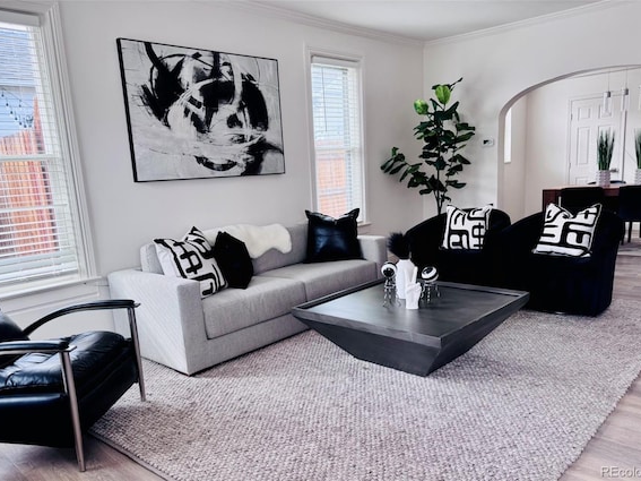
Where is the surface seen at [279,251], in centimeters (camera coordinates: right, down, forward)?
(-35, 10, 412)

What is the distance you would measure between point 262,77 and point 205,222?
1.43 meters

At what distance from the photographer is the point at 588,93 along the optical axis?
7862 millimetres

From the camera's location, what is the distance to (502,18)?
511cm

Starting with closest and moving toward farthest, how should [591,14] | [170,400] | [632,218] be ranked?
[170,400], [591,14], [632,218]

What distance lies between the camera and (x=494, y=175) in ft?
18.9

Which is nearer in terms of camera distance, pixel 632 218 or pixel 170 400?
pixel 170 400

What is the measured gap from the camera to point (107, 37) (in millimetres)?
3372

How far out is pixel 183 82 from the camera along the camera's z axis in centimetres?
376

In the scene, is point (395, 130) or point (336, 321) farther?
point (395, 130)

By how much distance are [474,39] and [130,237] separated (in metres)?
4.52

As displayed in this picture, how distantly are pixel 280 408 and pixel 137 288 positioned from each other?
131 centimetres

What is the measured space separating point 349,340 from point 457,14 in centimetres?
365

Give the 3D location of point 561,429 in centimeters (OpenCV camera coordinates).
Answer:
(110, 87, 221)

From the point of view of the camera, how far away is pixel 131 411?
8.40ft

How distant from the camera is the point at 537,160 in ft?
27.9

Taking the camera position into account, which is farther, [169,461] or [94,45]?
[94,45]

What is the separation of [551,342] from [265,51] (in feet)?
11.0

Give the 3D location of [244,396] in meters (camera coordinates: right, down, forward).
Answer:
(-0.43, 0.88, 2.67)

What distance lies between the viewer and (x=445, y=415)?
237cm

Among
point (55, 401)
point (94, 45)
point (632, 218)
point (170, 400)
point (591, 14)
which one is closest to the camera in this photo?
point (55, 401)

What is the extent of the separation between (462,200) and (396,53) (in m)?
1.99

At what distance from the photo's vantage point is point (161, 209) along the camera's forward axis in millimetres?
3730
